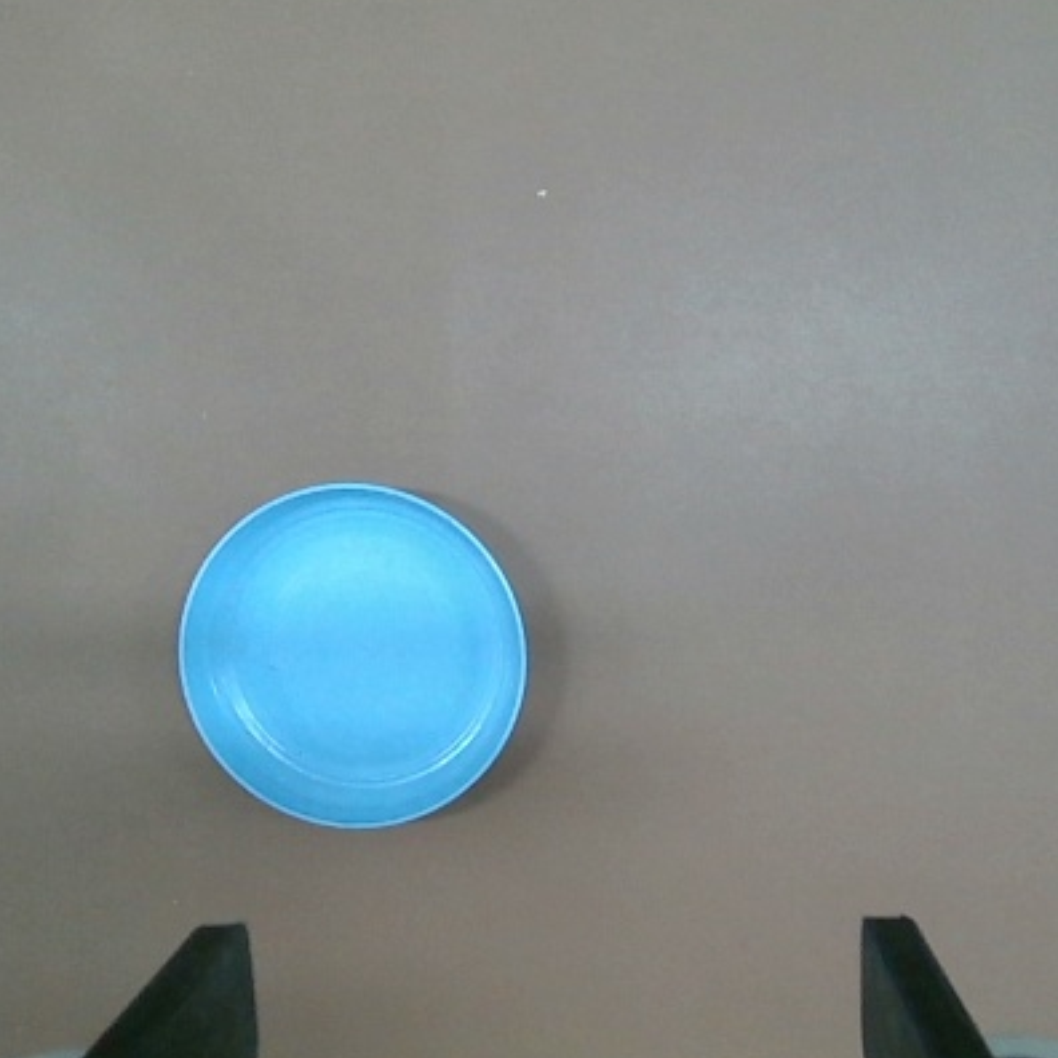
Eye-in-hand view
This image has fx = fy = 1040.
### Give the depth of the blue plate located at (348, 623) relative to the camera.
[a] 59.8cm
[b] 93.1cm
[a] 59.8cm

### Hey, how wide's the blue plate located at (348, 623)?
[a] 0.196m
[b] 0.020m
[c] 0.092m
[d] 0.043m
[a] 0.196m

